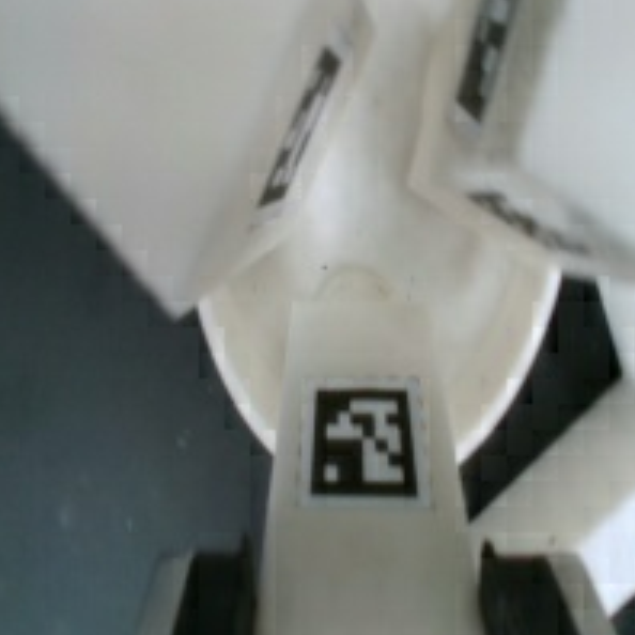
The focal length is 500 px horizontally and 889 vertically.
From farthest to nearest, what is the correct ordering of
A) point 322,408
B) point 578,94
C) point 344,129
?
point 344,129
point 322,408
point 578,94

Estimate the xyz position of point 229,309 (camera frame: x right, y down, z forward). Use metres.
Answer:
(-0.025, -0.001, 0.145)

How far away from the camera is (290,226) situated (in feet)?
0.479

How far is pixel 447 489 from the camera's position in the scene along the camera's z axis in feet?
0.256

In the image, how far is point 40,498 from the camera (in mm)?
184

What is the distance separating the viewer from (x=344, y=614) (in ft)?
0.220

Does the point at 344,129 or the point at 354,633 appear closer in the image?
the point at 354,633

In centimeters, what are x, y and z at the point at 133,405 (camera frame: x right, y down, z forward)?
(-6.4, 1.7, 17.7)

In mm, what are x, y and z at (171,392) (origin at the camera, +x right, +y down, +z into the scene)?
(-50, 15, 176)

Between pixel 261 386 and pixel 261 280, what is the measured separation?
0.019m

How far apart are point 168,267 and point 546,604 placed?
2.28 inches

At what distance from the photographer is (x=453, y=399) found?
0.497ft

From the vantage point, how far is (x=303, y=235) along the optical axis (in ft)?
0.506

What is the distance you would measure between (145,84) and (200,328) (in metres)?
0.106

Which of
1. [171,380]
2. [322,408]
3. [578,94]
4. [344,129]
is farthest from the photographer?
[171,380]

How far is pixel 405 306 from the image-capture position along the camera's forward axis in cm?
10.4

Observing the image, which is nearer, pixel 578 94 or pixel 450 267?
pixel 578 94

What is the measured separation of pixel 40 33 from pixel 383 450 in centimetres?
5.9

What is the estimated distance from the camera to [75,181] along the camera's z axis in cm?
7.1

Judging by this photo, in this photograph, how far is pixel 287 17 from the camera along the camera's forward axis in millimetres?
68

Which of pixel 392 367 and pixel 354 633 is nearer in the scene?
pixel 354 633

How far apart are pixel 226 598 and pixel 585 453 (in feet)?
0.469

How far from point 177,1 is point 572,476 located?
15.3cm
